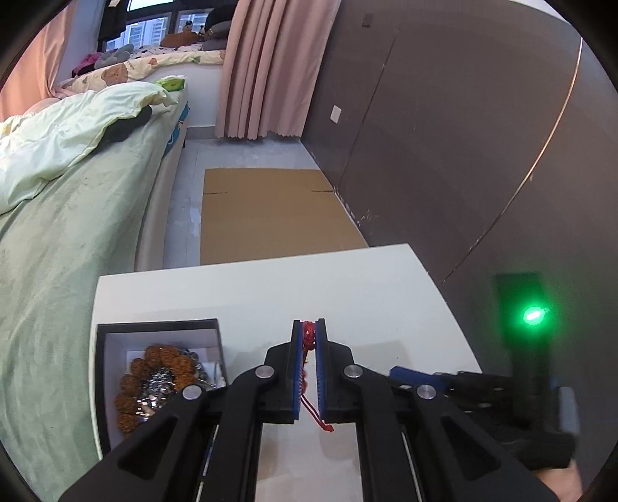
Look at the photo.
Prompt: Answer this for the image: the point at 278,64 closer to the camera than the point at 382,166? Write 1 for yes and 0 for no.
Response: 0

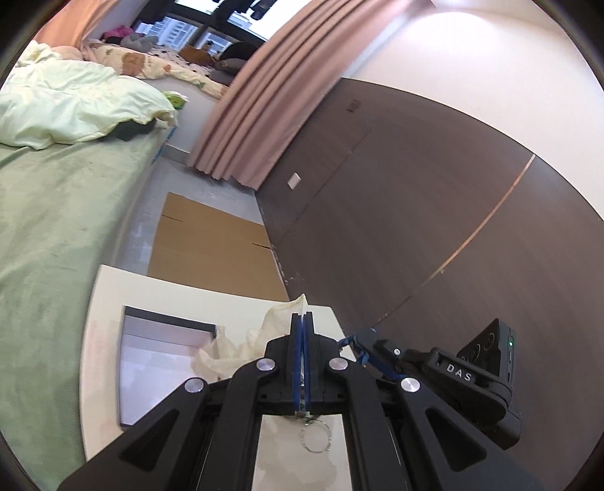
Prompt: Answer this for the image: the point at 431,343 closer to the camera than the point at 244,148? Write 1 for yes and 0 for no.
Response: 1

